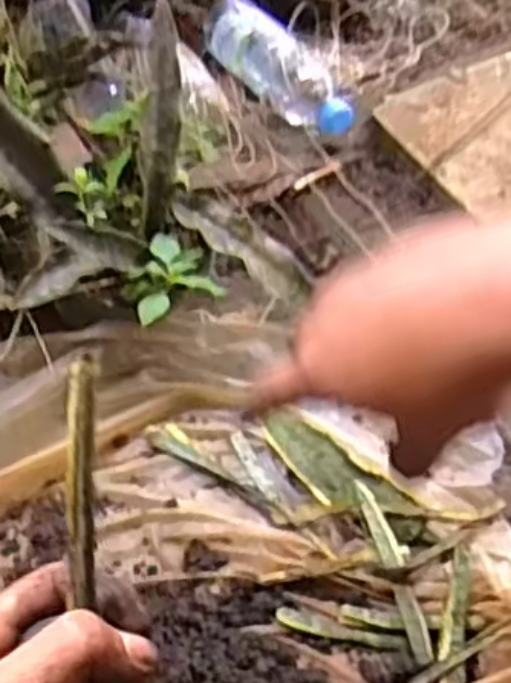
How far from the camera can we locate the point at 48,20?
3.655 feet

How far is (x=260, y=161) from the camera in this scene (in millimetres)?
1049

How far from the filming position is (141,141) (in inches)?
31.63

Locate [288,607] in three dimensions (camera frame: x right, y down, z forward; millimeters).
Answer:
(26, 204, 701)

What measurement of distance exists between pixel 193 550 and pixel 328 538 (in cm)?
10.8

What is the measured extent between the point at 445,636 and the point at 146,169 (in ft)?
1.464

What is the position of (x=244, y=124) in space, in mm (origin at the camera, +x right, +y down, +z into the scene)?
(-17, -237, 1104)

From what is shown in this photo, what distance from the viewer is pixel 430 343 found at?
334mm

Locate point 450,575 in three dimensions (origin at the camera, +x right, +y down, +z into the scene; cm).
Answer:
(14.5, 17.5, 69.7)

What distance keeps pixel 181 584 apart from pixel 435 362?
0.427m

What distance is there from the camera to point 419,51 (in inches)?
48.43

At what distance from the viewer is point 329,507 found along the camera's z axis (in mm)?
753

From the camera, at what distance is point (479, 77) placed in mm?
1115

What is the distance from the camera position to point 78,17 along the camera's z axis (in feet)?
3.728

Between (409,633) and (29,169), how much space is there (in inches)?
18.39

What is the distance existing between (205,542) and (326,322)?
15.60 inches

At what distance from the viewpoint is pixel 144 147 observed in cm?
80.6
